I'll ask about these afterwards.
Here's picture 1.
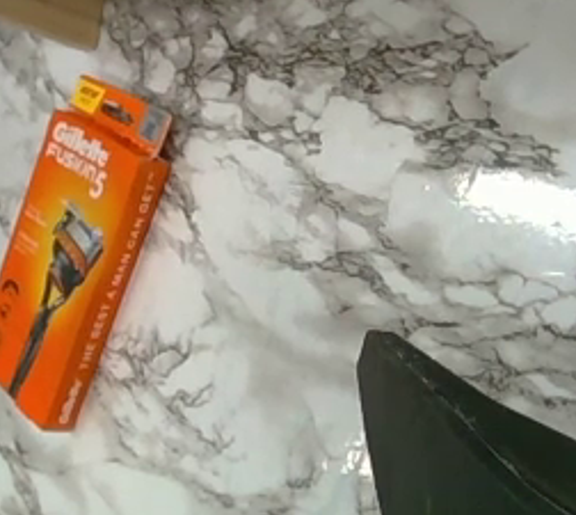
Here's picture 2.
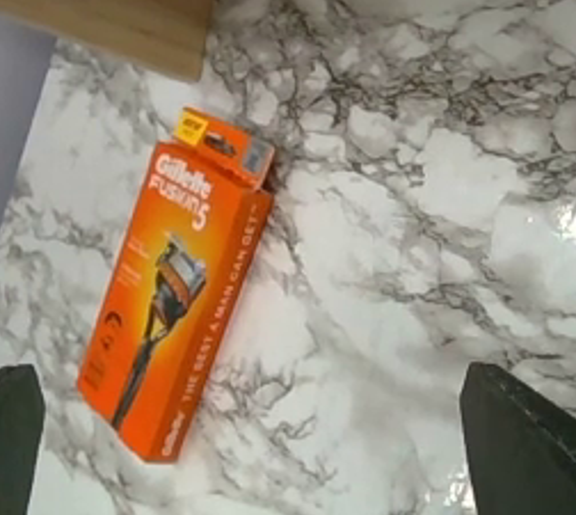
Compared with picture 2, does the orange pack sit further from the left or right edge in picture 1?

Right

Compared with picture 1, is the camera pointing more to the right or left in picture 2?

Left

